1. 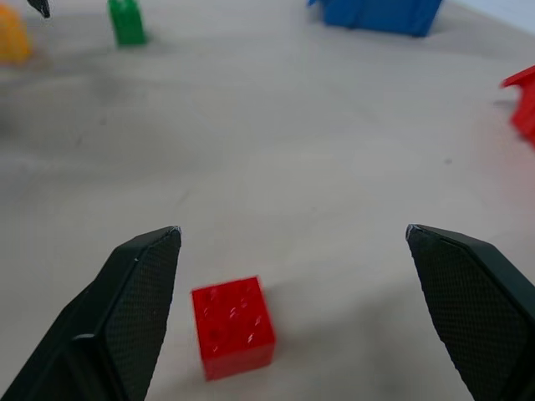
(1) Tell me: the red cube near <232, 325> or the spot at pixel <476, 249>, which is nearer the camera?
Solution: The spot at pixel <476, 249>.
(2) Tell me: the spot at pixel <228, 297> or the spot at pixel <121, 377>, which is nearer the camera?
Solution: The spot at pixel <121, 377>.
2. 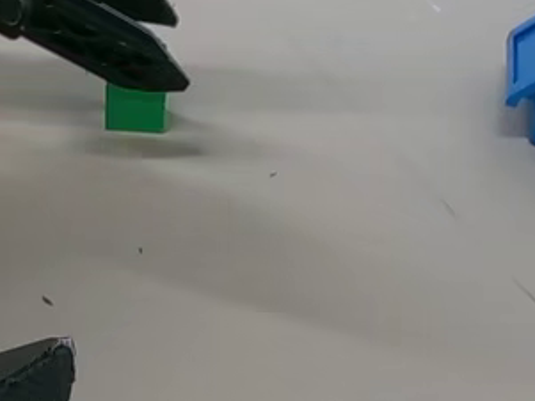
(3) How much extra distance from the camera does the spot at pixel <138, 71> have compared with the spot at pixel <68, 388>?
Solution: Approximately 9.2 inches.
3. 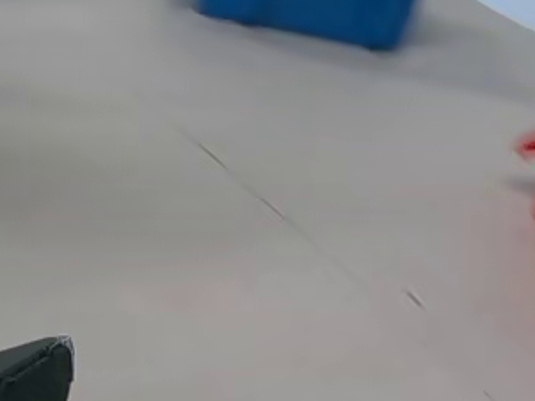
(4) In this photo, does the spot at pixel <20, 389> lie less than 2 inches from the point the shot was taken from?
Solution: No.
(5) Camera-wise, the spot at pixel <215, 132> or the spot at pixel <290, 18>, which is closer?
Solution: The spot at pixel <215, 132>.
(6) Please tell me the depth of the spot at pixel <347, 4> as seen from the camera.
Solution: Approximately 19.1 inches.
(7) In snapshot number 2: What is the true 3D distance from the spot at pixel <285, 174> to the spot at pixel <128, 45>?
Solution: Approximately 3.8 inches.
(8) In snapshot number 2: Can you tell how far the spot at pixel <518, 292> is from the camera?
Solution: Approximately 12.1 inches.
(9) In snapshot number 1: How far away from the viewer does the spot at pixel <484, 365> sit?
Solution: Approximately 2.6 inches.
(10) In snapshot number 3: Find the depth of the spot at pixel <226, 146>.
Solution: Approximately 13.6 inches.
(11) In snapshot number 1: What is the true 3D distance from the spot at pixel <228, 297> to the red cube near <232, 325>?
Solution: Approximately 0.5 inches.
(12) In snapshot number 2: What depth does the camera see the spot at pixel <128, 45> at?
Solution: Approximately 12.5 inches.
